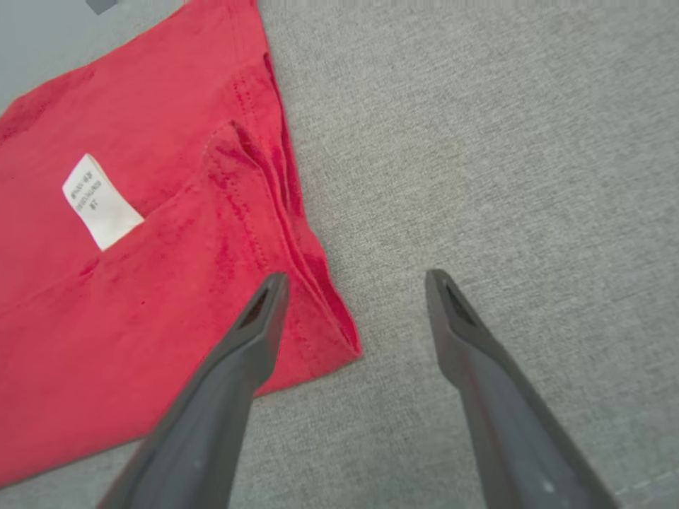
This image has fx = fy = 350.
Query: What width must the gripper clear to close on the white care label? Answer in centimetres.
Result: 3.2
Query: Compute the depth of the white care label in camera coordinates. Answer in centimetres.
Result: 14.2
